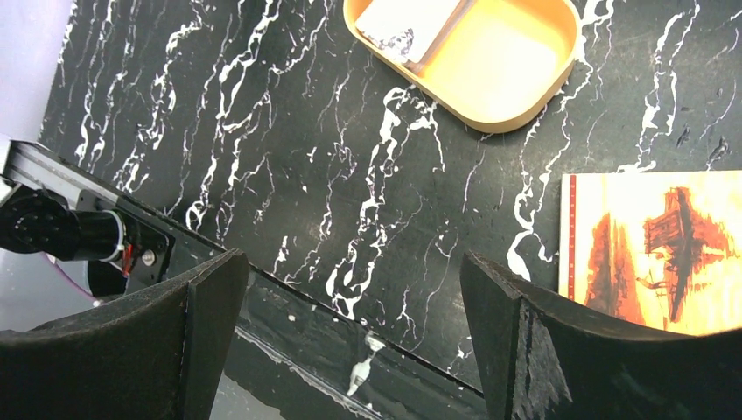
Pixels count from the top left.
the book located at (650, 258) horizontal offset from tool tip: Right: 0.189m
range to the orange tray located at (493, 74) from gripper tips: 0.231m
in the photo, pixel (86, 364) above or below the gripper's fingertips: Below
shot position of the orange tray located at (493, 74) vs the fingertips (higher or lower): Higher
